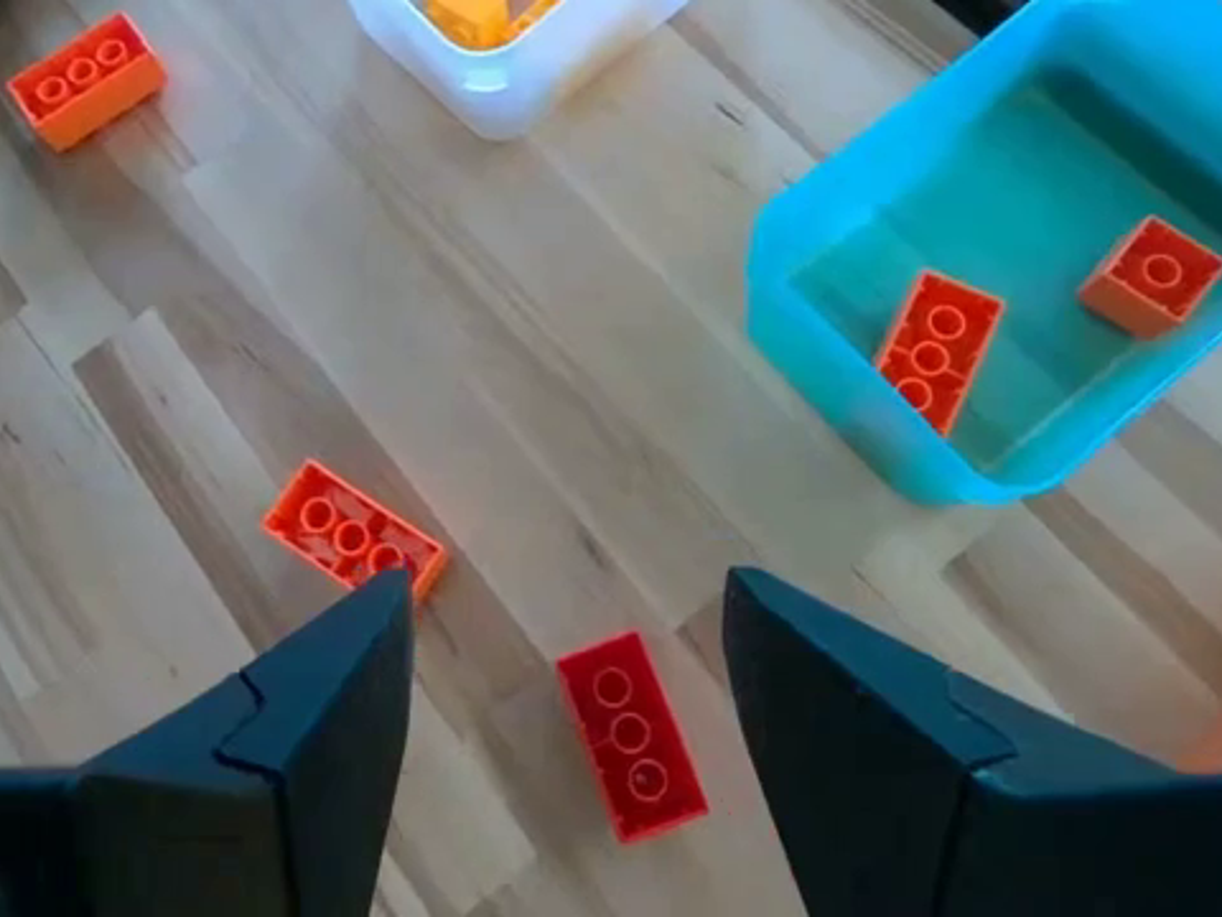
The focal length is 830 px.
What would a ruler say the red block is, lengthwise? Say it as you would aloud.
seven centimetres
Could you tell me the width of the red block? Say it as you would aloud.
three centimetres
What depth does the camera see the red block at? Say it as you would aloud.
twenty-eight centimetres
